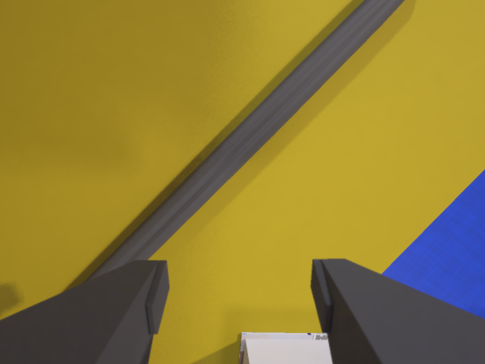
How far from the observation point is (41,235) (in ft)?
0.404

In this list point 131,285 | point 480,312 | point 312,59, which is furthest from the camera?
point 480,312

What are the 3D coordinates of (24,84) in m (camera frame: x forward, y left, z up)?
(0.110, 0.063, 0.028)

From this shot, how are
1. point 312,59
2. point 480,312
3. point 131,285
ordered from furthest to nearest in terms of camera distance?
1. point 480,312
2. point 312,59
3. point 131,285

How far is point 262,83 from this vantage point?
0.383 feet

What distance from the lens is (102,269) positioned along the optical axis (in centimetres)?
12.3

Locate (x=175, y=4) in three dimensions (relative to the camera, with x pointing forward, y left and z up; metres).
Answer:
(0.108, 0.019, 0.050)

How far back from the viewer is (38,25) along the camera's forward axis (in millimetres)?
106

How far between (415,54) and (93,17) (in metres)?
0.095

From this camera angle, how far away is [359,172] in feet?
0.420

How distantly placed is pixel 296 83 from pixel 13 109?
0.082 m

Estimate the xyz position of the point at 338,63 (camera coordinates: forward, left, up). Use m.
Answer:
(0.111, -0.027, 0.034)

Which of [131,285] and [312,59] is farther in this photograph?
[312,59]

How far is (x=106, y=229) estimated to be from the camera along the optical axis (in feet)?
0.410

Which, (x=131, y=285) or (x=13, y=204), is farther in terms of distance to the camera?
(x=13, y=204)

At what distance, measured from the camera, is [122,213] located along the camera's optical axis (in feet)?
0.407

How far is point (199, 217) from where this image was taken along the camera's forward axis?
0.416 feet

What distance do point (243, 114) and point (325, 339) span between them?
89 millimetres

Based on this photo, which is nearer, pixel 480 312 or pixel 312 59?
pixel 312 59

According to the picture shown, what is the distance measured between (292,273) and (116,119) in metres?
0.078

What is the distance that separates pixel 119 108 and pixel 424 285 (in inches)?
4.88

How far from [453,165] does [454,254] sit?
0.034 meters

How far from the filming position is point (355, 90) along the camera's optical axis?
12.0 cm
